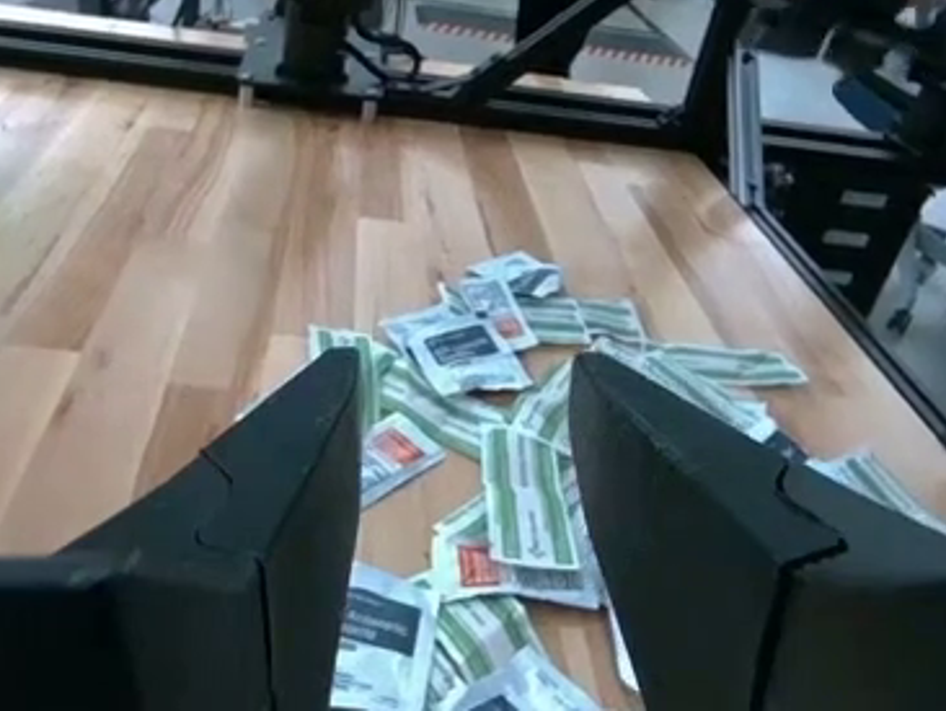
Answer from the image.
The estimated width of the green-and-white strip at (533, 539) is 0.035 m.
